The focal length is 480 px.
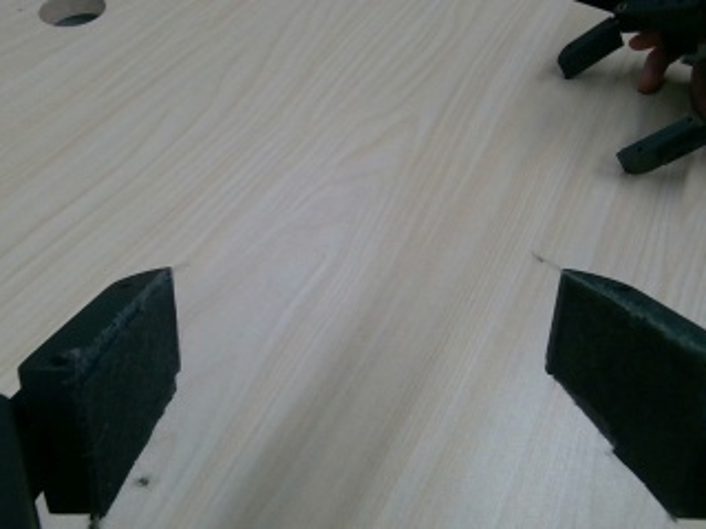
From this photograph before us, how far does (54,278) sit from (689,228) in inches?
13.83

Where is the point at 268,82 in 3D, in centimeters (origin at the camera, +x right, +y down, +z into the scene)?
(-5.9, -12.6, 32.7)

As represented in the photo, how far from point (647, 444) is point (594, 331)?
1.9 centimetres

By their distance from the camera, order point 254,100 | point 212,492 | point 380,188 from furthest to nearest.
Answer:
1. point 254,100
2. point 380,188
3. point 212,492

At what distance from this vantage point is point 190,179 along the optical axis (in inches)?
10.76

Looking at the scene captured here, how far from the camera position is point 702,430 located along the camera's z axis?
0.223 feet

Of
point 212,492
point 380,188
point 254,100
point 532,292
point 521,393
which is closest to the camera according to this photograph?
point 212,492

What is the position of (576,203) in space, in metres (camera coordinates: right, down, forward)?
(0.132, -0.036, 0.291)

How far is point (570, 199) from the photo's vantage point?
293 mm

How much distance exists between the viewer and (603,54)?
34.5cm

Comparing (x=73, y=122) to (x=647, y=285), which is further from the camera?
(x=73, y=122)

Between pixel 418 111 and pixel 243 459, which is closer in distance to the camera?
pixel 243 459

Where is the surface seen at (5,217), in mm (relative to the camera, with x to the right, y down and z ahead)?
(-190, -26, 248)

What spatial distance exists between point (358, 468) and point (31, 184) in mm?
236

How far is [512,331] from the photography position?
0.790 feet

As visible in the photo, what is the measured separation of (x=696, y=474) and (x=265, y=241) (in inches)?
8.37

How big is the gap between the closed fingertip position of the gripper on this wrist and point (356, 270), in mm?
137

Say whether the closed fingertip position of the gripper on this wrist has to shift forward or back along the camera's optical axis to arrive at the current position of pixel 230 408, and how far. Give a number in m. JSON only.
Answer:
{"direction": "forward", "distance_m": 0.092}

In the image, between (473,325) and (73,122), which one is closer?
(473,325)

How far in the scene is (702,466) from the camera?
69mm

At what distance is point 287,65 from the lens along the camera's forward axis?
0.34 metres

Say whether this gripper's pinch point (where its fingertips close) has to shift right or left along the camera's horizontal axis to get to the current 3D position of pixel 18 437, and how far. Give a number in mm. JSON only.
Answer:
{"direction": "left", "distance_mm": 43}

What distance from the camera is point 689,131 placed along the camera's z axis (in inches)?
10.91

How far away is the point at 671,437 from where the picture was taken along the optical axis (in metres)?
0.07

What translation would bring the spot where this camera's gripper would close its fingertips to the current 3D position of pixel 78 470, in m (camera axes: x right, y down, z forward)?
(-0.040, 0.021, -0.050)

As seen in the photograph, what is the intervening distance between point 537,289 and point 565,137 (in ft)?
0.41

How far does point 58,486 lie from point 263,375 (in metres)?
0.15
